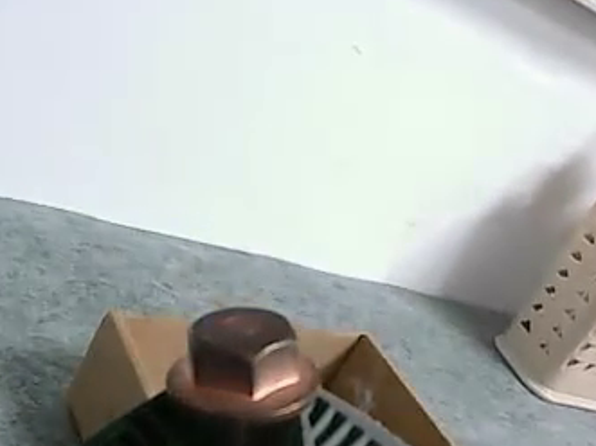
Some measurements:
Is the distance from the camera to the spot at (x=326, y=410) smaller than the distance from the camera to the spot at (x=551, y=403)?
yes
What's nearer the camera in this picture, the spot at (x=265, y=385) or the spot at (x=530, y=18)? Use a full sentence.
Comparing the spot at (x=265, y=385) with the spot at (x=530, y=18), the nearer to the camera is the spot at (x=265, y=385).
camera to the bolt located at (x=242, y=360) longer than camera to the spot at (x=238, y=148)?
no
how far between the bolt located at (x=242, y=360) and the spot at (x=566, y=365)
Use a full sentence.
Between the bolt located at (x=242, y=360) and the spot at (x=566, y=365), the distance is 561 mm.
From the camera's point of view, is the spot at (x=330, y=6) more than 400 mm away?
yes
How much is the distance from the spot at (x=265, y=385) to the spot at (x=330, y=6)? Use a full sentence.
The actual distance between the spot at (x=265, y=385) and the spot at (x=330, y=6) is close to 442 mm.
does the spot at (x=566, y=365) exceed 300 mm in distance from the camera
yes
